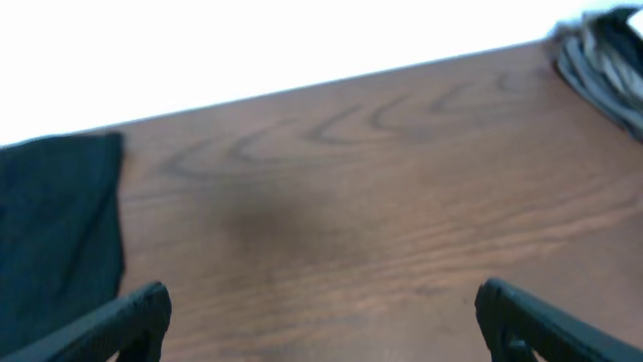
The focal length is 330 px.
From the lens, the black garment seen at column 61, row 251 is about 34.7 cm away.
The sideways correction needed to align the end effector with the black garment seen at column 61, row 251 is 28.2 cm to the left.
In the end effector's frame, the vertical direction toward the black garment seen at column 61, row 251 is down.
